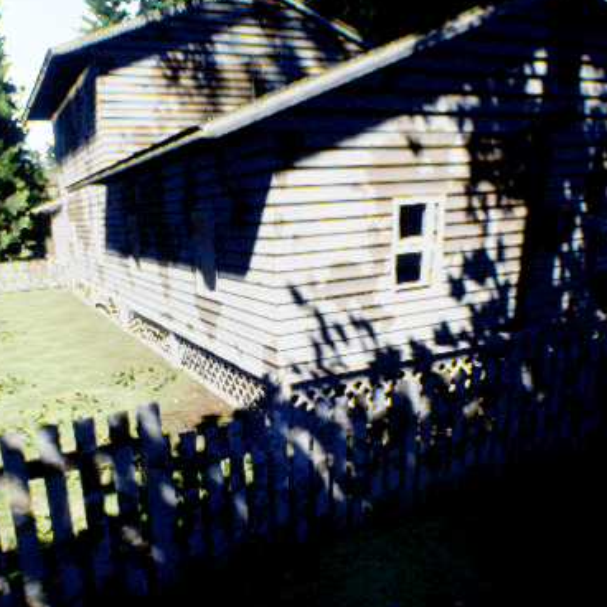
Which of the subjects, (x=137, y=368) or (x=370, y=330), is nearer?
(x=370, y=330)

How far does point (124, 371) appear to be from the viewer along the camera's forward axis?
39.6 ft

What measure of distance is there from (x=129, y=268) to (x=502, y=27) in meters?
10.2

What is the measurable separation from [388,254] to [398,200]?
0.82m

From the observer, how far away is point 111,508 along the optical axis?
6175 mm

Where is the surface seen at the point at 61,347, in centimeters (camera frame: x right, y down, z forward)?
(-714, 127, 1462)

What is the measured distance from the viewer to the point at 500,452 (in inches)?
277

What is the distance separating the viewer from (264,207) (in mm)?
7710

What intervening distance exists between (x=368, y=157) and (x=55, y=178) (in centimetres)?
6825

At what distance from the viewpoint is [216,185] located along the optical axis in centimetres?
900

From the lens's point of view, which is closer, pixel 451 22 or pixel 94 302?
pixel 451 22

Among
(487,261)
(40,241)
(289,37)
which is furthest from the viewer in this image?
(40,241)

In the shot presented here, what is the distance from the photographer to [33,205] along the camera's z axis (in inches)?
1556

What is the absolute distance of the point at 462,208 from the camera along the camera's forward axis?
942 centimetres

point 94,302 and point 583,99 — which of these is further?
point 94,302

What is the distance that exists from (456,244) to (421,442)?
425 cm

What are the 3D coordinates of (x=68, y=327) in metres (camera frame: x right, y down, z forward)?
(-8.23, 0.82, 17.43)

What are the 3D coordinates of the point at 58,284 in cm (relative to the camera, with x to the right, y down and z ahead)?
(-1470, -118, 2999)

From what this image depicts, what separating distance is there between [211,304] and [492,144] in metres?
5.36

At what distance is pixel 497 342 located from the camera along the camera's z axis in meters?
10.5

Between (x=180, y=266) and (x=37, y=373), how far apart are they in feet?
15.5

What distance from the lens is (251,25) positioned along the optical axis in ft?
57.6

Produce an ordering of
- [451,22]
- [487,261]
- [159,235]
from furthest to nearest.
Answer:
[159,235], [487,261], [451,22]
